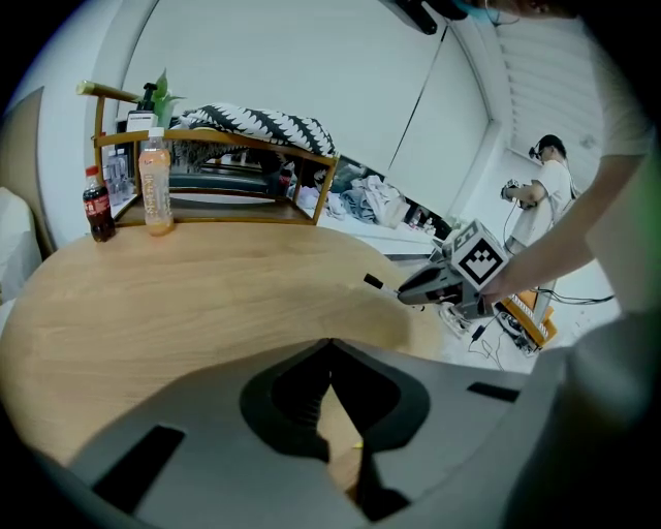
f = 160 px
<question>What's the straight distance from the spot at pixel x=223, y=269 over to the spot at pixel x=280, y=173? Give it in millimeters. No need to be exact. Just the number.</question>
<answer>677</answer>
<question>Let me know the depth of the spot at pixel x=280, y=173. Give it in millimeters. No need to be exact. Just the number.</question>
<answer>718</answer>
<question>The spot at pixel x=227, y=208 closer than the spot at pixel x=373, y=308? Yes or no?</question>
<answer>No</answer>
<question>Roughly how far is the spot at pixel x=227, y=208 from the spot at pixel x=358, y=188 in the actual scene? Give it in millimeters. No need to be exact. Just the number.</question>
<answer>971</answer>
<question>I want to know how far the spot at pixel x=223, y=269 is from the camera. Give it in millimeters. No need to be exact. Just the number.</question>
<answer>249</answer>
<question>Report the depth value at the spot at pixel x=272, y=215. Give it in millimeters. No need to be exact. Just the number.</question>
<answer>545</answer>
